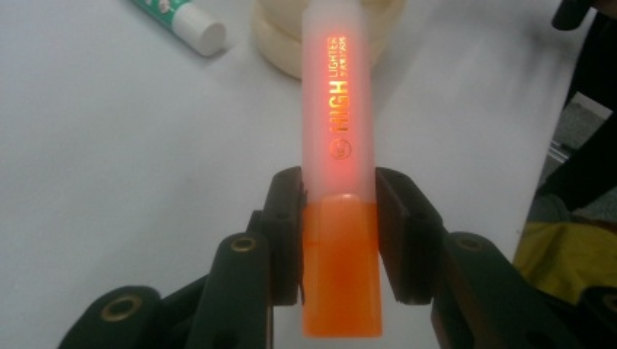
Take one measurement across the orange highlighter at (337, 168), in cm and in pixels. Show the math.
True span ≈ 2.0 cm
Endpoints: (303, 168), (374, 168)
Span in the image = 374 − 303 = 71 px
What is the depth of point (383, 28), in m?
0.19
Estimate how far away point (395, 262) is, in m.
0.08
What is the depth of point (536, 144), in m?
0.25
